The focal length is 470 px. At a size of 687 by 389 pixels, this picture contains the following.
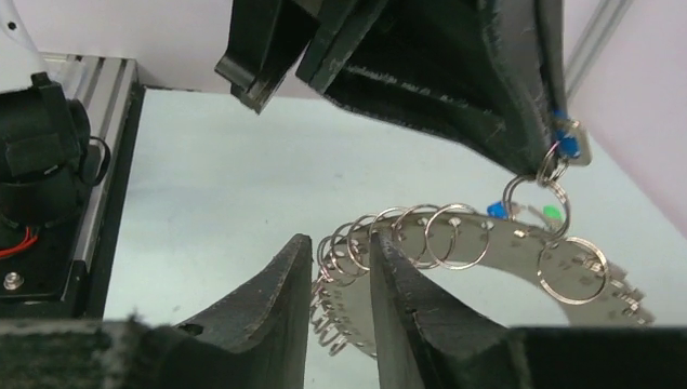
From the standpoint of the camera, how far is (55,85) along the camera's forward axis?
0.35 metres

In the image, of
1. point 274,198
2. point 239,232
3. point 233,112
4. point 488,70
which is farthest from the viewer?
point 233,112

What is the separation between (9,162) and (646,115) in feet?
2.58

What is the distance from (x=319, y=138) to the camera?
2.036 ft

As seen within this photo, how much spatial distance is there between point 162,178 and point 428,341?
1.623 feet

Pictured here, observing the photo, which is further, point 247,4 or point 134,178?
point 134,178

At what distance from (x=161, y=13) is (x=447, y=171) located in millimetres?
446

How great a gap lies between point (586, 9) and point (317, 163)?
524 mm

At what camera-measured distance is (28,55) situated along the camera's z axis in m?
0.34

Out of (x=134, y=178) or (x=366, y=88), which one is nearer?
(x=366, y=88)

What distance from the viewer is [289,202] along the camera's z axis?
52.4 cm

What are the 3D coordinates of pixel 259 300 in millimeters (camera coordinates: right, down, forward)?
(-16, 20, 90)

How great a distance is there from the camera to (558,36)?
4.71 inches

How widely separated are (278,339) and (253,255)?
393mm

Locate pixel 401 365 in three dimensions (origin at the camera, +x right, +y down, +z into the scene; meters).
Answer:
(0.010, 0.029, 0.079)

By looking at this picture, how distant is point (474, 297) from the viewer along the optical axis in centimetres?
47.8

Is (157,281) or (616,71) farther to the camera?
(616,71)

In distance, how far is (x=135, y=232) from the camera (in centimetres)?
45.3

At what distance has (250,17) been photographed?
10.4 centimetres

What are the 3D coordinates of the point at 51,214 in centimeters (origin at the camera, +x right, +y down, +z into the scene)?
(-25.9, 1.8, 40.9)

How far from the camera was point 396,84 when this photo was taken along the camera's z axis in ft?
0.42

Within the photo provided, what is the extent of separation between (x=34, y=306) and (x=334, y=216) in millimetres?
290

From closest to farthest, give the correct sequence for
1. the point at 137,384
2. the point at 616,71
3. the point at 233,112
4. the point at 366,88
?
the point at 137,384
the point at 366,88
the point at 233,112
the point at 616,71
